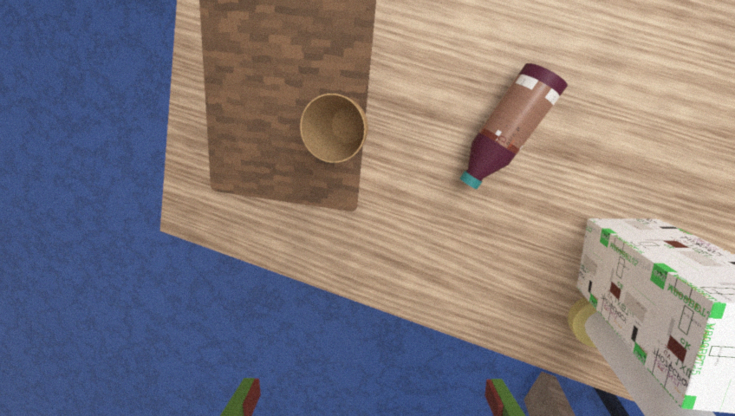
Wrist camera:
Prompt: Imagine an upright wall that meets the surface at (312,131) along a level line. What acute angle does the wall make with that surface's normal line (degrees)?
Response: approximately 83°

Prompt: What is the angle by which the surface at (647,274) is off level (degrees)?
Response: approximately 90°

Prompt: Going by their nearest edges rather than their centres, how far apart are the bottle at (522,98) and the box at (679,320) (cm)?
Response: approximately 15.6 centimetres

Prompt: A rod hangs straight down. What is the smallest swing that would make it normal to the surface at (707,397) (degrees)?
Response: approximately 0°

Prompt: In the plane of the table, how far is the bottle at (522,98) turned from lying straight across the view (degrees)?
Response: approximately 60°

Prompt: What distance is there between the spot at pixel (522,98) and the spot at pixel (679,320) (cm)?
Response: approximately 28.3 centimetres

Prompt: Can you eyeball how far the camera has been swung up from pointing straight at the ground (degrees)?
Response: approximately 20°

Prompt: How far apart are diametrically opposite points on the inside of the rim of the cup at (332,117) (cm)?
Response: approximately 8.2 centimetres

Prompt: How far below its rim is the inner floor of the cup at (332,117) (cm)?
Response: approximately 9.2 centimetres

